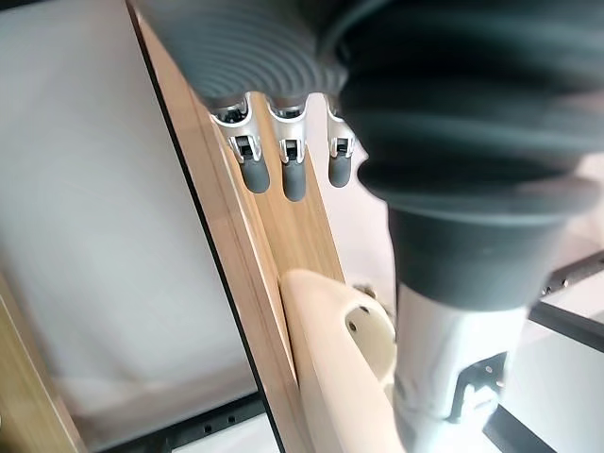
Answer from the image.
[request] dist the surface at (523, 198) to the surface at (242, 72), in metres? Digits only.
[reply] 0.065
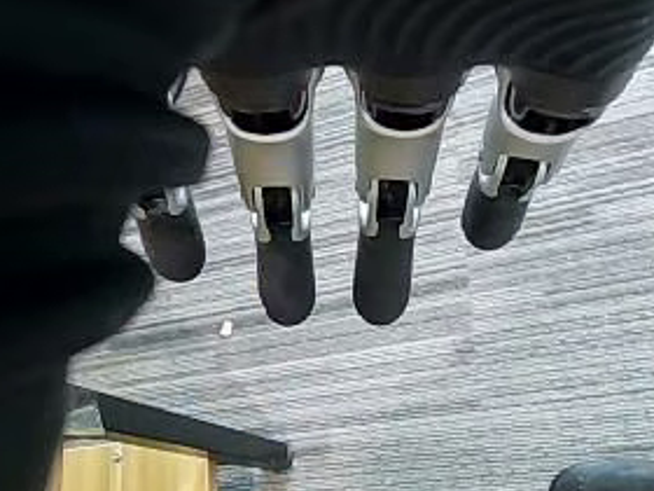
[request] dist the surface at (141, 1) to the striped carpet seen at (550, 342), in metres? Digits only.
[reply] 0.554
